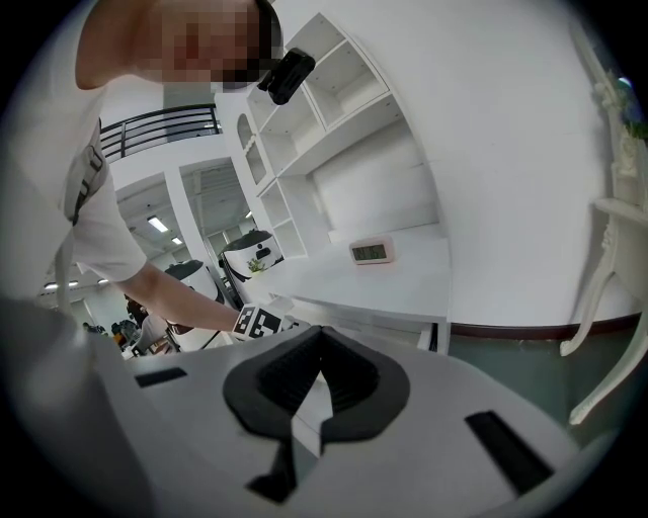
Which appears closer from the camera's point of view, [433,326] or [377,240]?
[433,326]

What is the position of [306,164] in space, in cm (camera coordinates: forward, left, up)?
(78.1, 10.1, 50.9)

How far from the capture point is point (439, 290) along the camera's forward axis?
0.788 feet

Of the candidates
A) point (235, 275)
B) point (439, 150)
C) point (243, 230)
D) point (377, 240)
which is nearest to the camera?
point (377, 240)

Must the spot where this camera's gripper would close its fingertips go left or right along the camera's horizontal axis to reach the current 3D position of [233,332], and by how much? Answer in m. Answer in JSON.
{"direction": "left", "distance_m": 0.163}

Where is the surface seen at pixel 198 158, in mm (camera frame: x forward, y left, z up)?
(1534, 1722, 1330)

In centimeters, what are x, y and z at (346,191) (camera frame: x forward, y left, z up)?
(89.6, -13.9, 39.0)

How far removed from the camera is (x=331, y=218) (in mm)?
1069

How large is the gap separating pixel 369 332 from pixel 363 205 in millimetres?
706

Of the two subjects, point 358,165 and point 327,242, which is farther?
point 327,242

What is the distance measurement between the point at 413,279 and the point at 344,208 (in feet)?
2.441

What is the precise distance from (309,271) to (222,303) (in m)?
1.053

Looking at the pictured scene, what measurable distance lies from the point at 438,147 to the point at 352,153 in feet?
1.460

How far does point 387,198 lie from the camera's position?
750 millimetres

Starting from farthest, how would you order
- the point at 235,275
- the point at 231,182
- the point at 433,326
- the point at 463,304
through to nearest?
the point at 231,182
the point at 235,275
the point at 463,304
the point at 433,326

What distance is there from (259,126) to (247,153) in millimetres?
212

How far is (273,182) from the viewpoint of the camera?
2.769 feet

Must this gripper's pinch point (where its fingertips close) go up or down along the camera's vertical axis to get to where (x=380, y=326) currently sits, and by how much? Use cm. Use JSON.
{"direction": "down", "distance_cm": 14.0}

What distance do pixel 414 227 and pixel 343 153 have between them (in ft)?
1.888

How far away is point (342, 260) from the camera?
62.4cm

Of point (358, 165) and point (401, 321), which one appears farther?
point (358, 165)

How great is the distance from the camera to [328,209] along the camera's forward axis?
3.460ft

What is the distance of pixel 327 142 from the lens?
595mm

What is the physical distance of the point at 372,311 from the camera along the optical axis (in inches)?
10.92

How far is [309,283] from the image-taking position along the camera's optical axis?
518mm

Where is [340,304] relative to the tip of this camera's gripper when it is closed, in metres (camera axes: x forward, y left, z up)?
(0.224, -0.044, -0.057)

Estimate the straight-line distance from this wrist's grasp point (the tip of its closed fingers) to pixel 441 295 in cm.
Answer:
24.7
